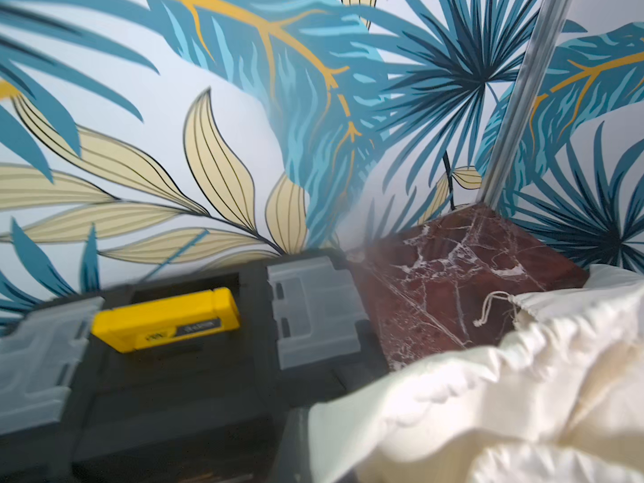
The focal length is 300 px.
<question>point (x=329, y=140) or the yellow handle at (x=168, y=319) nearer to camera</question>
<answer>the yellow handle at (x=168, y=319)</answer>
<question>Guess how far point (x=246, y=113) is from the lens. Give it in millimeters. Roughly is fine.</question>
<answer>about 434 mm</answer>
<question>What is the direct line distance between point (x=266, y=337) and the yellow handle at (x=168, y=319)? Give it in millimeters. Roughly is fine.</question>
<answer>about 95 mm</answer>
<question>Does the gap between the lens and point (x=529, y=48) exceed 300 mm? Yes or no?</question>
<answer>yes</answer>
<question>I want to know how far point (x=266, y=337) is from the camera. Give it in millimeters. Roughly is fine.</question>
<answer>about 304 mm</answer>
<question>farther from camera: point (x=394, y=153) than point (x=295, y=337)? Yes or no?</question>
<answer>yes</answer>
